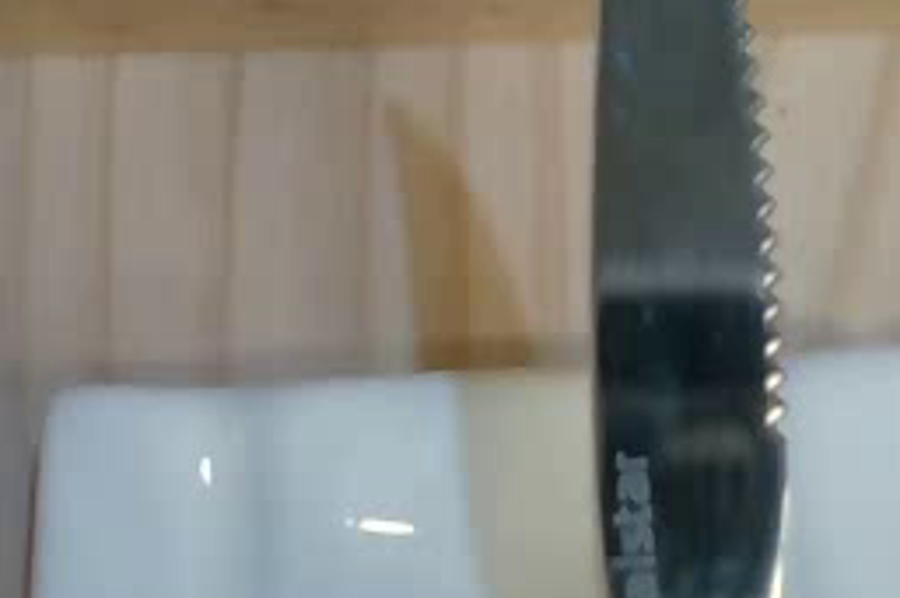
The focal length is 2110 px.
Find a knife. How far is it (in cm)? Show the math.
Location: (691, 333)
Endpoints: (594, 213), (769, 209)
Size in pixels = √((769 - 594)² + (213 - 209)²) = 175 px
Actual size ≈ 1.4 cm
Depth = focal length × actual size / size in pixels = 2110 × 1.4 / 175 = 16.9 cm
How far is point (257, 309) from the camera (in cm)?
27.2
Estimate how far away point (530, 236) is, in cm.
27.4
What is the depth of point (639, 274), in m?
0.17
